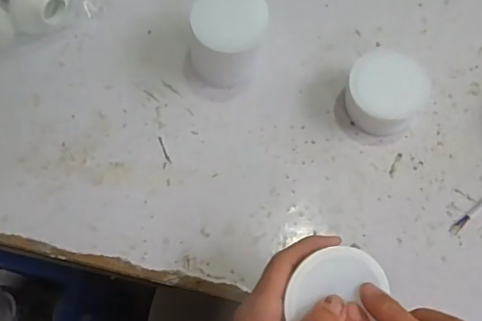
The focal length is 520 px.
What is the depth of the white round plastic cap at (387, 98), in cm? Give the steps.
Endpoints: (387, 50), (387, 136)
Physical span: about 7.2 cm
Span in pixels = 136 - 50 = 86 px
Depth = focal length * physical span / span in pixels = 520 * 7.2 / 86 = 43.5 cm
